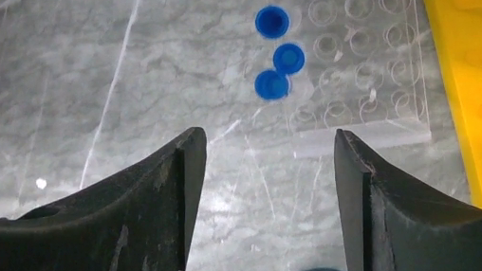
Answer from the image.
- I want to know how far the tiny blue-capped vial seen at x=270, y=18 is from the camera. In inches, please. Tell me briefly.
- The tiny blue-capped vial seen at x=270, y=18 appears at a camera distance of 6.4 inches.
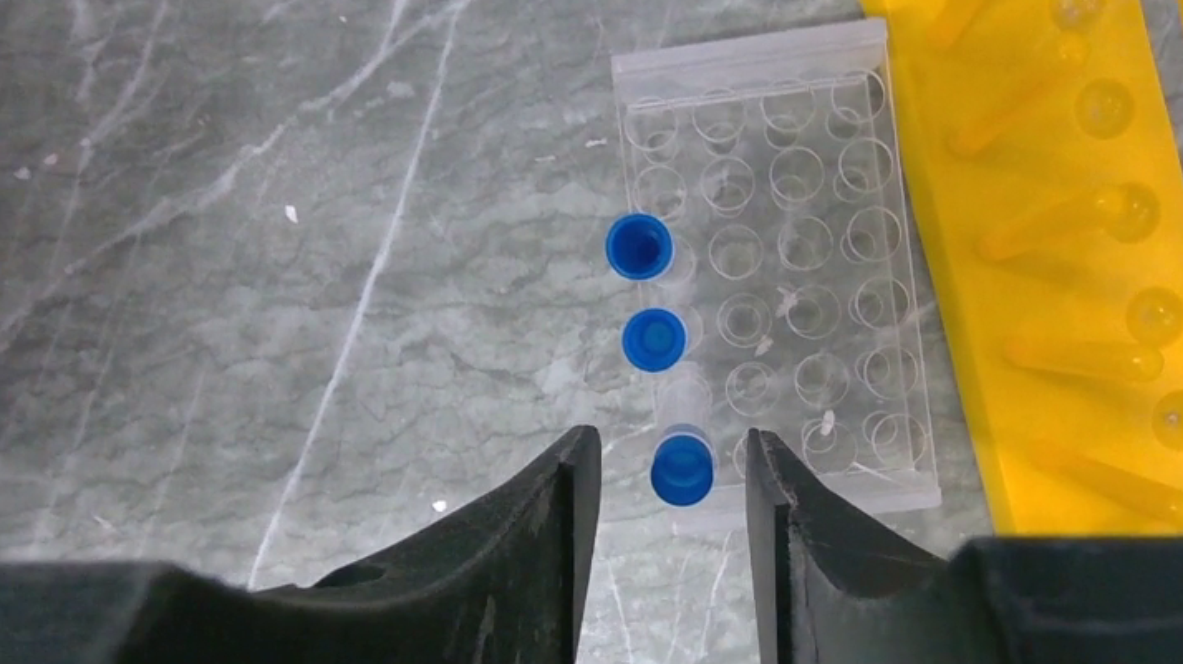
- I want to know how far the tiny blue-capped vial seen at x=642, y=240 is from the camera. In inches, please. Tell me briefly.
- The tiny blue-capped vial seen at x=642, y=240 appears at a camera distance of 5.7 inches.
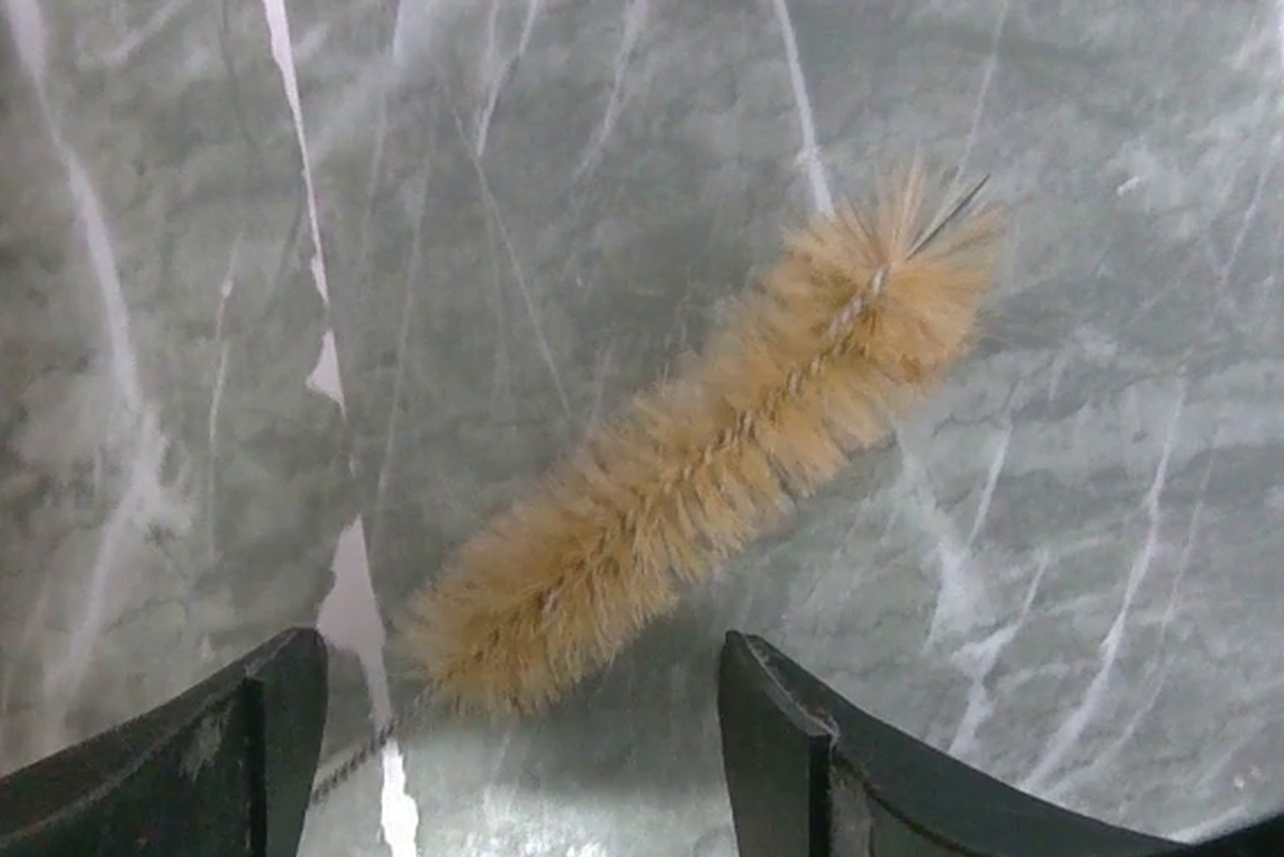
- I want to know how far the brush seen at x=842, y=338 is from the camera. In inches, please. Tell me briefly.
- The brush seen at x=842, y=338 appears at a camera distance of 5.6 inches.
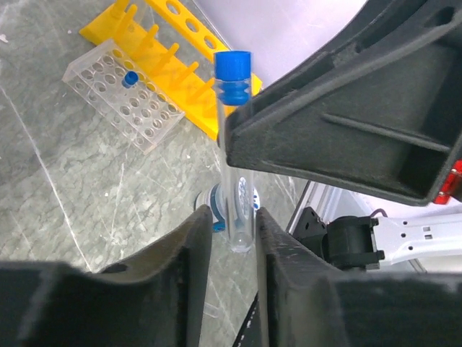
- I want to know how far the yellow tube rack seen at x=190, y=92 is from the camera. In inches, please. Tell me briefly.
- The yellow tube rack seen at x=190, y=92 appears at a camera distance of 19.1 inches.
